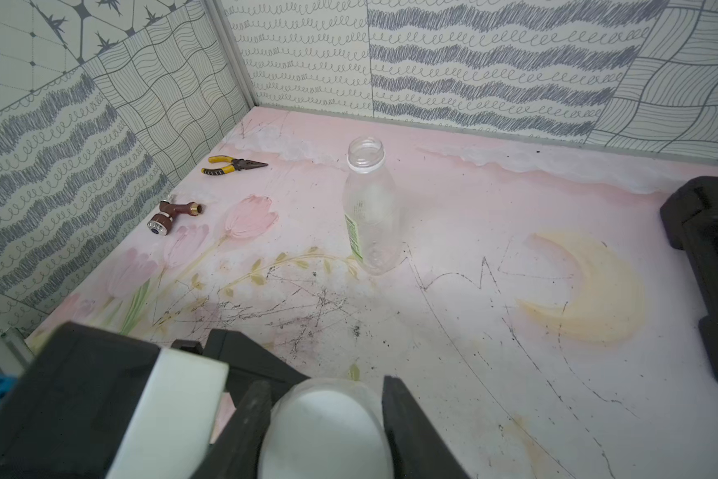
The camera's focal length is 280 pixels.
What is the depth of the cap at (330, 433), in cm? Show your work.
Real span ≈ 3.5 cm
Endpoints: (265, 433), (385, 433)
Apparent span = 385 - 265 = 120 px
Distance from the camera = focal length * real span / apparent span = 280 * 3.5 / 120 = 8.2 cm
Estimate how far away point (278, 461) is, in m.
0.080
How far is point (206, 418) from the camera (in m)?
0.088
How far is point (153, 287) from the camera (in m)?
0.503
